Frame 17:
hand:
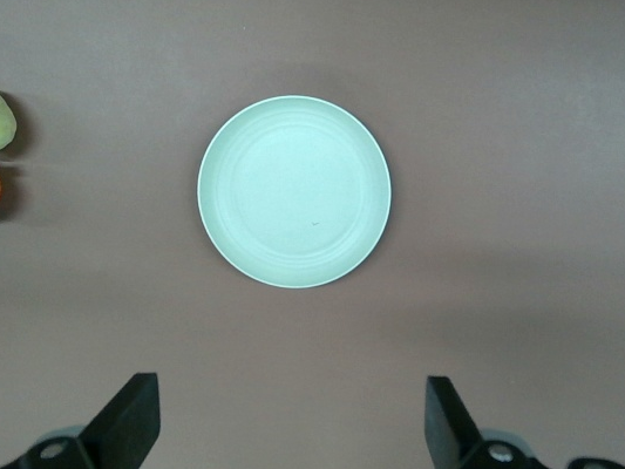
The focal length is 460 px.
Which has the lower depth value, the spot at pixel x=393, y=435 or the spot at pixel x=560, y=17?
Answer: spot at pixel x=560, y=17
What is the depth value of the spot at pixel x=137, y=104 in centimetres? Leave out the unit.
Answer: 54.4
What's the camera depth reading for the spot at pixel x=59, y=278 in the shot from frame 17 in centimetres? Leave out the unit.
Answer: 59.2
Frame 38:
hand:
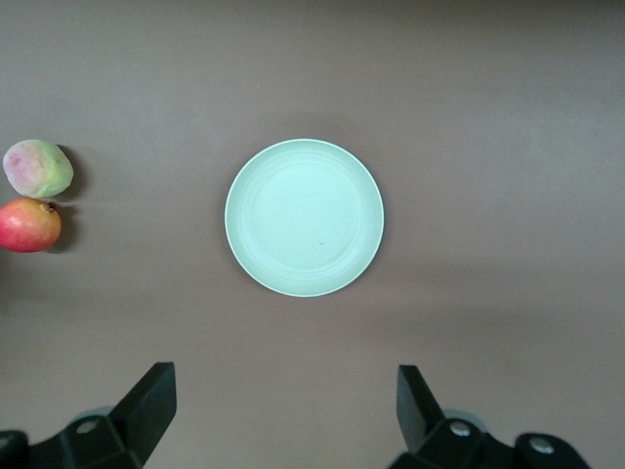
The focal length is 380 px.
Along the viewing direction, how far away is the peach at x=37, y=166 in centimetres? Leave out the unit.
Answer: 49.4
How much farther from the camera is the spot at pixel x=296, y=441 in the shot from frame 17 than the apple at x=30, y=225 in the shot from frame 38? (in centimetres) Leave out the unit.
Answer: 10.9
